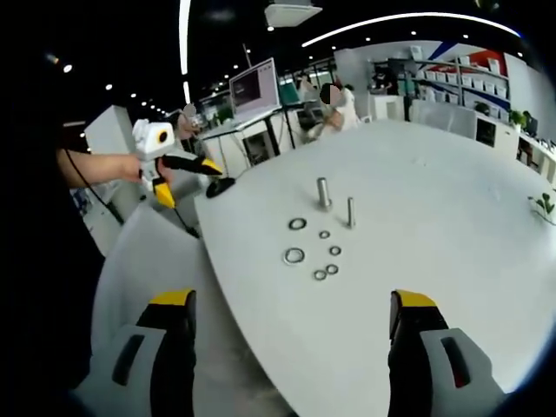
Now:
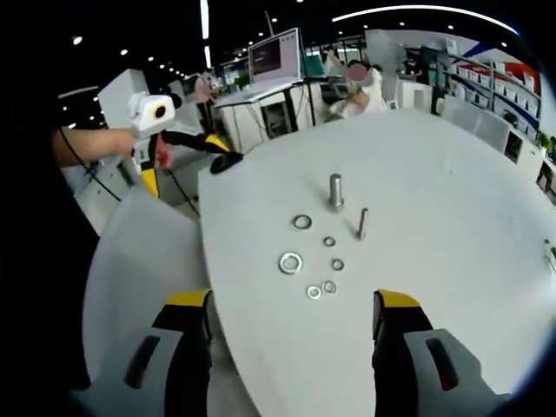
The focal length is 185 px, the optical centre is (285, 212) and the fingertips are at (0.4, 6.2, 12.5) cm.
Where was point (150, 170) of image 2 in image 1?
[163, 184]
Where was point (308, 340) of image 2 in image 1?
[321, 317]
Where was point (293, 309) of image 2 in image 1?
[302, 293]
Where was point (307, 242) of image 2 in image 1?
[305, 238]
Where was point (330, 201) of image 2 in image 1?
[320, 203]
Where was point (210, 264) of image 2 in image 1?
[219, 274]
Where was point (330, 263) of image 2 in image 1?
[328, 251]
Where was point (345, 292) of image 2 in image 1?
[346, 272]
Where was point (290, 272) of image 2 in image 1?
[294, 263]
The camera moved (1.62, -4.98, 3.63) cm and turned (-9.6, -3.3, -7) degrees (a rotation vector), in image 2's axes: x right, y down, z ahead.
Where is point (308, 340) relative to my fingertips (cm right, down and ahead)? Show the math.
In image 1: (321, 317)
Lens distortion: too large to triangulate
Depth ≈ 17.7 cm
Right of the camera ≈ 2.7 cm
Down from the camera ≈ 15.0 cm
Offset = (right, down, depth) − fingertips = (2.7, 15.0, 17.7) − (0.4, 6.2, 12.5) = (2.3, 8.8, 5.2) cm
Between the fingers? no
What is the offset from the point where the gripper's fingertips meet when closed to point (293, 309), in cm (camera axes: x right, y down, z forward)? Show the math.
In image 1: (302, 293)
Lens distortion: too large to triangulate
Depth ≈ 21.0 cm
Right of the camera ≈ 1.0 cm
Down from the camera ≈ 12.2 cm
Offset = (right, down, depth) − fingertips = (1.0, 12.2, 21.0) − (0.4, 6.2, 12.5) = (0.6, 6.0, 8.5) cm
Between the fingers? no
